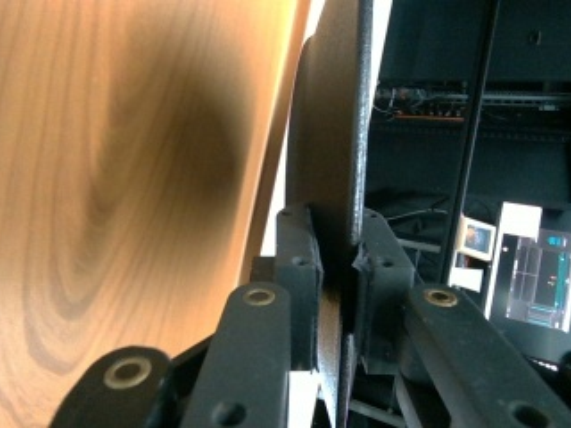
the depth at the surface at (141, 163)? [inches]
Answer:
8.0 in
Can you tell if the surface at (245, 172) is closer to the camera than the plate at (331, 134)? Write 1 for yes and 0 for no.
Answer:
0
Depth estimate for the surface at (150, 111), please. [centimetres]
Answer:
20.4 cm
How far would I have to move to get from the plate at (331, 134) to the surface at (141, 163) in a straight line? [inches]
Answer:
5.2 in
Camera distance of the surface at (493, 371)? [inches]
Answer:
2.1 in
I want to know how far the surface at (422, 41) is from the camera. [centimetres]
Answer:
156.6 cm
